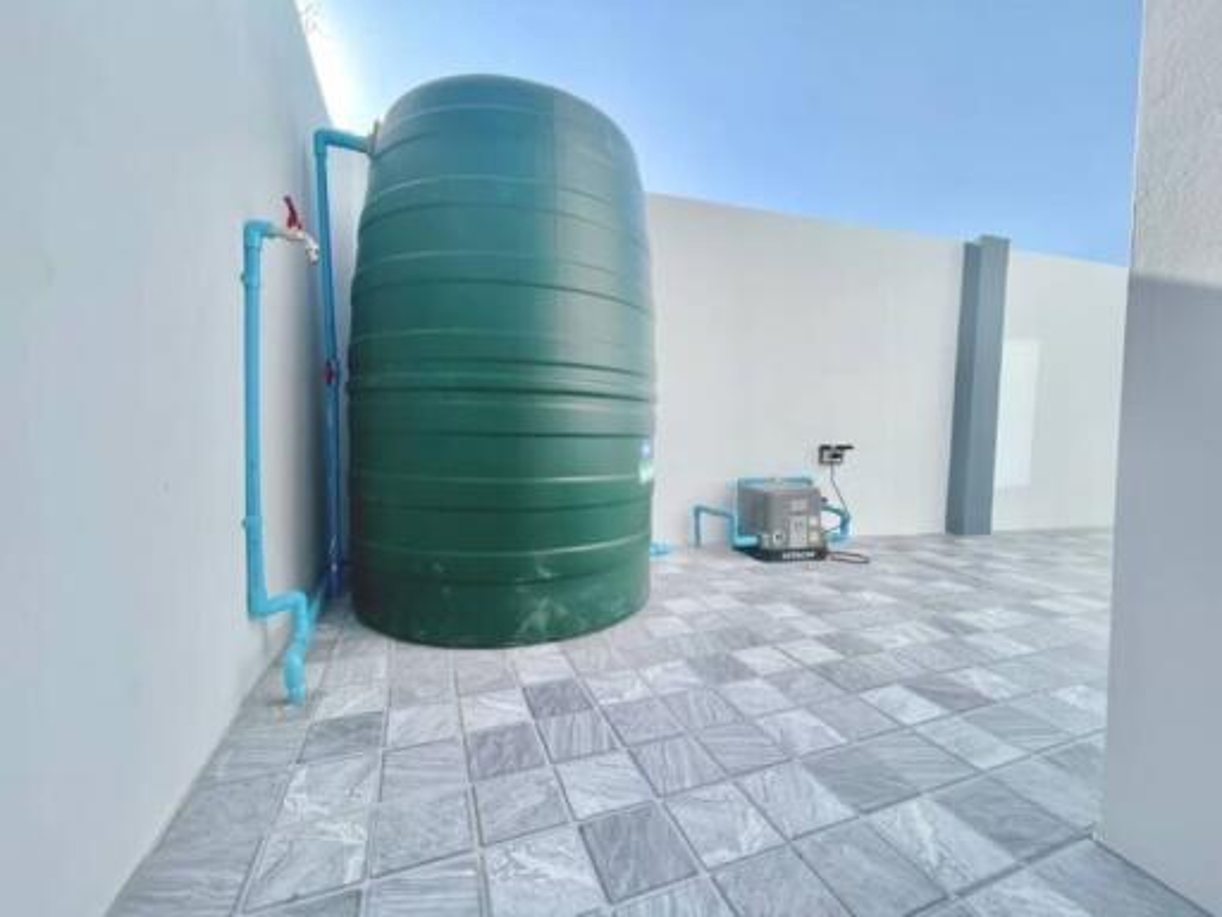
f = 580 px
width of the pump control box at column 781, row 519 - 0.41m
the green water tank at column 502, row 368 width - 0.87m
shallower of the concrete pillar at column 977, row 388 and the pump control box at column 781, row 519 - the pump control box
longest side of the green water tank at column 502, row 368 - 1.64m
